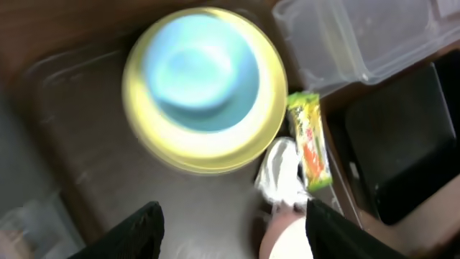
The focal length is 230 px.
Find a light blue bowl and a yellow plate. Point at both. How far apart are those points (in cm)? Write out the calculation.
Light blue bowl: pixel (200, 69), depth ~ 27.6 cm
Yellow plate: pixel (214, 152), depth ~ 27.9 cm
Offset across the image ~ 9.9 cm
Depth offset = 27.9 - 27.6 = 0.3 cm
Total distance = sqrt(offset across the image**2 + depth offset**2) = sqrt(9.9**2 + 0.3**2) = 9.9 cm
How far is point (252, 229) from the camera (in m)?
0.301
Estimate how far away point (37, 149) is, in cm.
22.6
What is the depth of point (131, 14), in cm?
25.7
